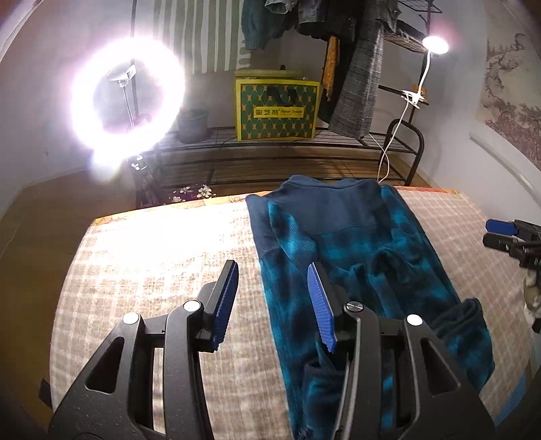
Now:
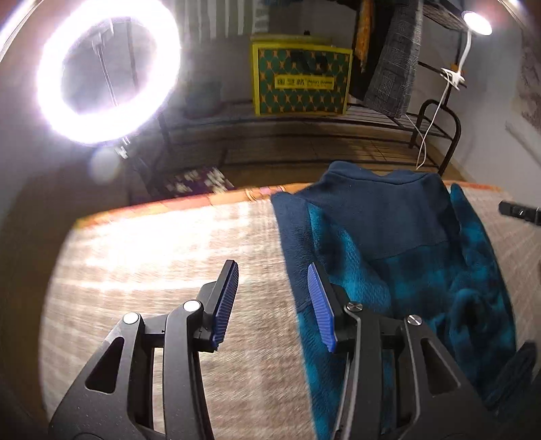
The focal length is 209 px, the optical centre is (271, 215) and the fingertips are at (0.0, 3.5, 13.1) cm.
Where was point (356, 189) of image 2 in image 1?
[305, 192]
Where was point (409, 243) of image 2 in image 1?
[342, 225]
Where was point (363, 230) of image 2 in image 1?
[308, 218]
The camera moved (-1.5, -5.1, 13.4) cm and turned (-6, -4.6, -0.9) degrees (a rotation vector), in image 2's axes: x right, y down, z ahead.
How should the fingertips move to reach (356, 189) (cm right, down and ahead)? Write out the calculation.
Same point in image 1: (305, 192)
Lens distortion: too large to triangulate
Depth by eye ~ 27.2 cm
Right of the camera ~ 11.7 cm
Down from the camera ~ -3.6 cm
Offset = (right, down, depth) - fingertips = (11.7, -3.6, 27.2) - (0.0, 3.5, 13.1) = (11.7, -7.1, 14.1) cm
Between the fingers? no
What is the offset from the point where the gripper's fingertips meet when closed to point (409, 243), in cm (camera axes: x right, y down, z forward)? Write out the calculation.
Same point in image 1: (342, 225)
Lens distortion: too large to triangulate
Depth by eye ~ 21.4 cm
Right of the camera ~ 17.0 cm
Down from the camera ~ 3.4 cm
Offset = (right, down, depth) - fingertips = (17.0, 3.4, 21.4) - (0.0, 3.5, 13.1) = (17.0, -0.1, 8.3) cm
Between the fingers? no
